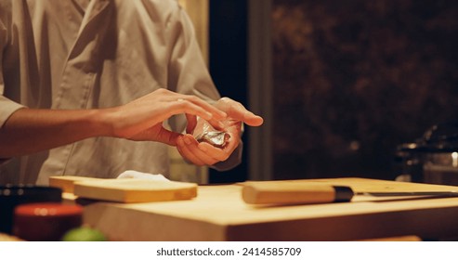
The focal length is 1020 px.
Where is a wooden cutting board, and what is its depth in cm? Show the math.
Location: (125, 188)
Edges: (49, 185), (196, 192)
Size in the image = √((196 − 49)² + (192 − 185)²) = 147 px
Physical size ≈ 19.0 cm
Distance = focal length × physical size / size in the image = 1020 × 19.0 / 147 = 131.8 cm
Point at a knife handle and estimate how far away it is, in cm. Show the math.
Location: (294, 193)
Edges: (242, 192), (353, 194)
Size in the image = √((353 − 242)² + (194 − 192)²) = 111 px
Physical size ≈ 13.8 cm
Distance = focal length × physical size / size in the image = 1020 × 13.8 / 111 = 126.8 cm
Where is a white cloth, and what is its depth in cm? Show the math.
Location: (141, 175)
Edges: (119, 175), (169, 180)
Size in the image = √((169 − 119)² + (180 − 175)²) = 50 px
Physical size ≈ 7.6 cm
Distance = focal length × physical size / size in the image = 1020 × 7.6 / 50 = 155.0 cm
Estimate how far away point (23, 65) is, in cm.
193.3
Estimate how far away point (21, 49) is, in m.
1.93
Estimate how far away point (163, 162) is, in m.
2.11
